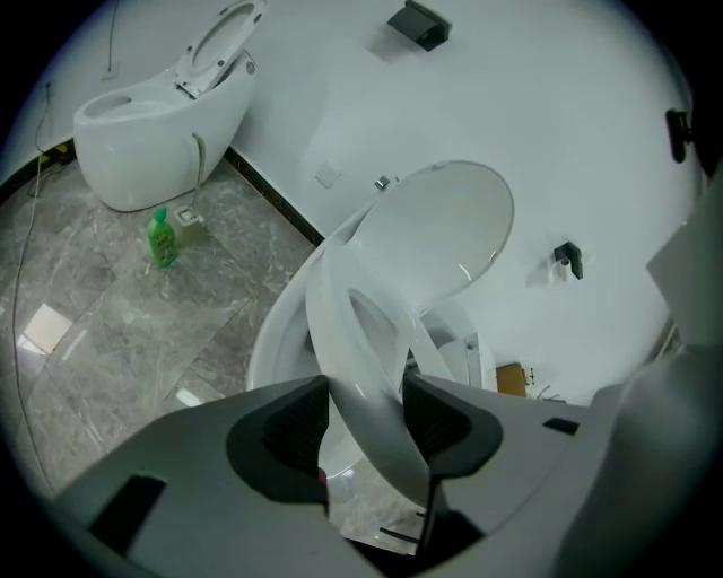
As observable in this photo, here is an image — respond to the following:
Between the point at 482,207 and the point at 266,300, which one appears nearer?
the point at 482,207

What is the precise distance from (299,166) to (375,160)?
0.367 m

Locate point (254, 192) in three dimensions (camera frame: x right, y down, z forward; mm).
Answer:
(-610, -560, 792)

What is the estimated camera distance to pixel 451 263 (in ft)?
1.438

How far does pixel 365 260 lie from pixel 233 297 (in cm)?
50.7

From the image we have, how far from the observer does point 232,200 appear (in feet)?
2.214

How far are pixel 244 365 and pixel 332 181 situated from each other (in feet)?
2.688

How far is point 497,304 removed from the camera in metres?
0.800

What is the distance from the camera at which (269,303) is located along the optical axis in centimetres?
63.8

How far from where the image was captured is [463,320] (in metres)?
0.937

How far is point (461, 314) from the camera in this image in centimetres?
92.0

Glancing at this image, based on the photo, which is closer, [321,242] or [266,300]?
[266,300]

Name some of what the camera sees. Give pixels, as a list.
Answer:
- seat (359,367)

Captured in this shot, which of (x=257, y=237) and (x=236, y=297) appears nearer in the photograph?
(x=236, y=297)

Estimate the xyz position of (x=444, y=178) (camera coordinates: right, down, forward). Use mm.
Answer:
(188, -259, 330)

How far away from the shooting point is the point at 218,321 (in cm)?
47.8

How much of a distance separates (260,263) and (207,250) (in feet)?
0.745

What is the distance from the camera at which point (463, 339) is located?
2.654ft
